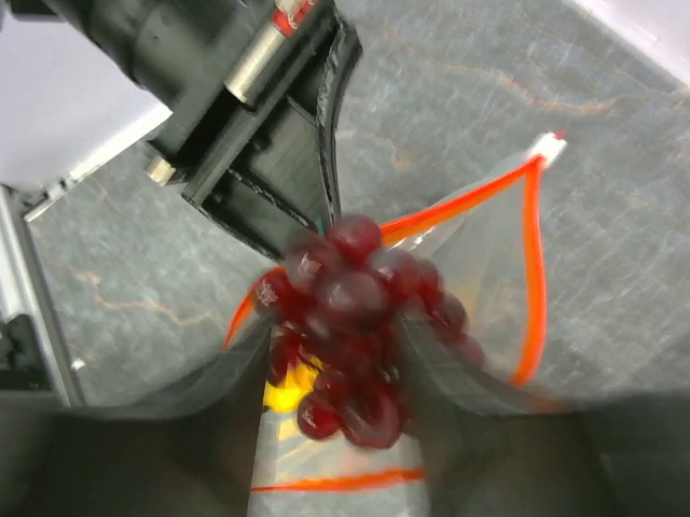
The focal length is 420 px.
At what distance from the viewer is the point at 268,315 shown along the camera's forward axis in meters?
0.135

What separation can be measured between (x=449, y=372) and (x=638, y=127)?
0.445 meters

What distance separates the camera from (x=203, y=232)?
491 mm

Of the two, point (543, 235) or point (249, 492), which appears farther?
point (543, 235)

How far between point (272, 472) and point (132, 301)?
1.456ft

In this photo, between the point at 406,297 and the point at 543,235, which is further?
the point at 543,235

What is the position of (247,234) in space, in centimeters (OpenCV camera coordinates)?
(-4.4, -1.2, 19.6)

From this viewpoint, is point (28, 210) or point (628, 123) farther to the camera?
point (28, 210)

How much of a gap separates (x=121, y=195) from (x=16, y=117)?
17.1 cm

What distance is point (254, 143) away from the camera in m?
0.181

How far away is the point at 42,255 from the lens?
1.770 ft

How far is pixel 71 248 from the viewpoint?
532mm

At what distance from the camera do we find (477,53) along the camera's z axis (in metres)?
0.477

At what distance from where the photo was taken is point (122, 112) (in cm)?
59.0

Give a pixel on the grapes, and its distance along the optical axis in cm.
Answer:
(350,322), 13.6 cm

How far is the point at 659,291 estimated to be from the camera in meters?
0.364

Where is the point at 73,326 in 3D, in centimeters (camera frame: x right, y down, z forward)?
(-32.0, 8.0, 49.5)

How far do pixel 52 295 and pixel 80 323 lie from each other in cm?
6.2
